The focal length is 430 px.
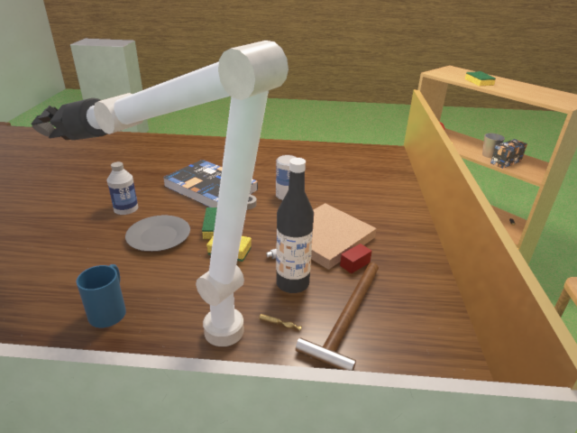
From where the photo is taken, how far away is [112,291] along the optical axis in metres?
0.83

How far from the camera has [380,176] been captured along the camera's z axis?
143.9 centimetres

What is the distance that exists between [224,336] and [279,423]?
0.23 meters

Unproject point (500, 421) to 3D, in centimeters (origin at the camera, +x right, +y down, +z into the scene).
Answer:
(27.9, 27.0, 57.2)

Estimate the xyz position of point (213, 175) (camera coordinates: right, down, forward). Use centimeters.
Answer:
(-23.5, -12.8, 134.8)

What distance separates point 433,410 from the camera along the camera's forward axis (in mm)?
570

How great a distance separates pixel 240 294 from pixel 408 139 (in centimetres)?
95.4

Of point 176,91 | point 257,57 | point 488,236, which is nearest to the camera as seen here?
point 257,57

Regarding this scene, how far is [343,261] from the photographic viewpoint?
1.02 meters

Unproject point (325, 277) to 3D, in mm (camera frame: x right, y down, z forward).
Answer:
(84, 141, 1002)

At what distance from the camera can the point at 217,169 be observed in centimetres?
138.6

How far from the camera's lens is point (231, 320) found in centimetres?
81.7

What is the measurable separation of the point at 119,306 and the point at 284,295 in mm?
339

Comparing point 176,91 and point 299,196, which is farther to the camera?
point 299,196

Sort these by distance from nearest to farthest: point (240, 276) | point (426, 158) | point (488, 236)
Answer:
1. point (240, 276)
2. point (488, 236)
3. point (426, 158)

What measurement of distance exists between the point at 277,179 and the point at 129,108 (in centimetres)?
60.0

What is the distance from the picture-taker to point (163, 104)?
25.57 inches

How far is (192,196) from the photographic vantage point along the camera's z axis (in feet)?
4.20

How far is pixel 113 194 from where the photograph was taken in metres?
1.17

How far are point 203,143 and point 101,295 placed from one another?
0.92 meters

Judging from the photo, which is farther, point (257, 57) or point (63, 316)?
point (63, 316)

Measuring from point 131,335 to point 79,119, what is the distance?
1.380 feet
